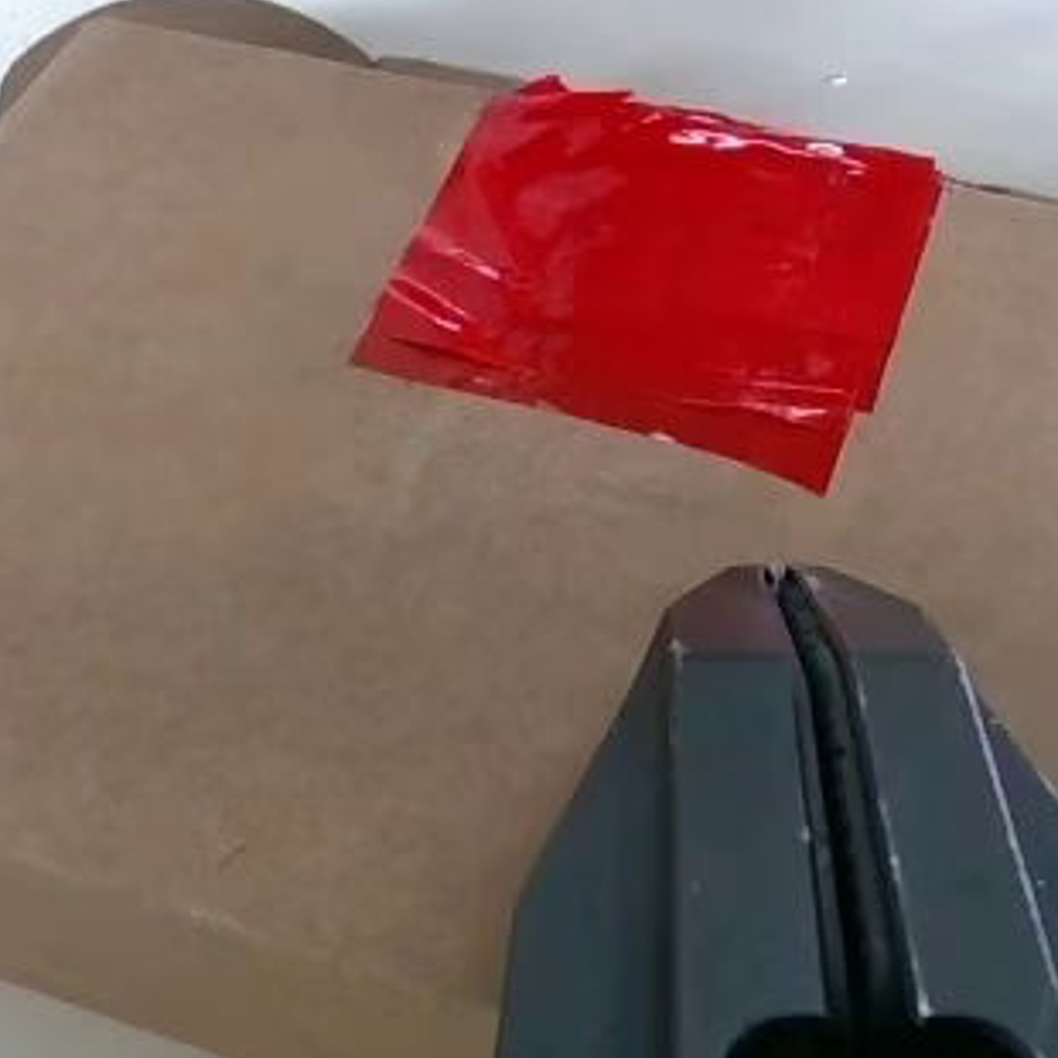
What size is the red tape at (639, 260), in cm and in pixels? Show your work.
Physical size ≈ 4.4 cm
Edges: (435, 204), (899, 332)
Size in the image = √((899 - 435)² + (332 - 204)²) = 481 px
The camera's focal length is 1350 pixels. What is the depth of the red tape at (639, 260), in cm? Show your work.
Distance from the camera = focal length · physical size / size in the image = 1350 · 4.4 / 481 = 12.3 cm
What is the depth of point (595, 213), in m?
0.12
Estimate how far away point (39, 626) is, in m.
0.10
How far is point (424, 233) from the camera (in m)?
0.12
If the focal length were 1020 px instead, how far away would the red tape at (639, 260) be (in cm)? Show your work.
Distance from the camera = focal length · physical size / size in the image = 1020 · 4.4 / 481 = 9.3 cm
